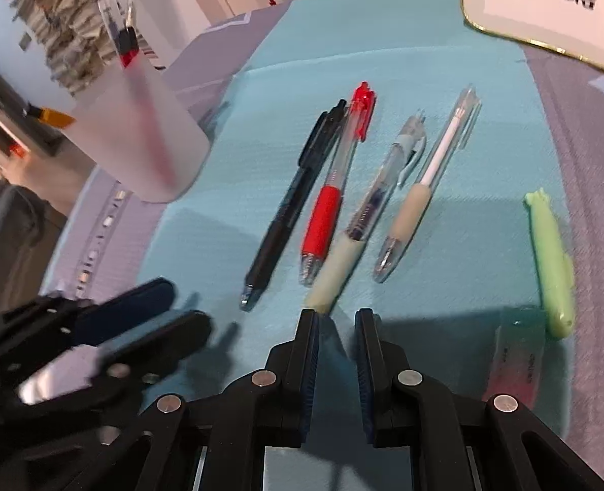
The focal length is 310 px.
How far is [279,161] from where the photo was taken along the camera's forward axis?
7.49 inches

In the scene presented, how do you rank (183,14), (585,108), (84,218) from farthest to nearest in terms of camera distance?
(183,14)
(84,218)
(585,108)

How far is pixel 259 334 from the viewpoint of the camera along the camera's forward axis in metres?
0.145

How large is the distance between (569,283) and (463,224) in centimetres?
5.7

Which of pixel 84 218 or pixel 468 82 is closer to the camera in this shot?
pixel 468 82

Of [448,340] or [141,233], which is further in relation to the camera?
[141,233]

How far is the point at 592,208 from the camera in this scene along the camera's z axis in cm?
10.4

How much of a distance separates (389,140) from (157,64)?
3.329ft

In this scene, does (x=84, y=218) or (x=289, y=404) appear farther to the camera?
(x=84, y=218)

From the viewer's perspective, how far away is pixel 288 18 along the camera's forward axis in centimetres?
30.2

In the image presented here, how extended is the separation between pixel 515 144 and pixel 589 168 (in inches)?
1.86

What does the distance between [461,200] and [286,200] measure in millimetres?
91

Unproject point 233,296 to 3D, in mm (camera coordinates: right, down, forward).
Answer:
(-36, 27, 160)

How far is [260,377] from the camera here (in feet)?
0.269

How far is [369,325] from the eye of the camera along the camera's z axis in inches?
4.22

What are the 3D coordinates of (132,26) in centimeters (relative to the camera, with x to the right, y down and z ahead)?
(-11.3, -13.6, 14.1)

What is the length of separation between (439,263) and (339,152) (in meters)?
0.083

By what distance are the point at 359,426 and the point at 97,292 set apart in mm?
214

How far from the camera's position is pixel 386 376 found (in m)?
0.079

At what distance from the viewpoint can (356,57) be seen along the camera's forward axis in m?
0.214

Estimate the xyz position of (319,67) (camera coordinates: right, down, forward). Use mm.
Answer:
(11, -144, 224)

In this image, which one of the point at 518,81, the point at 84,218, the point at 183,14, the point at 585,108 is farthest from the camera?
the point at 183,14

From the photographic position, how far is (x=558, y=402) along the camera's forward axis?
8.1 cm
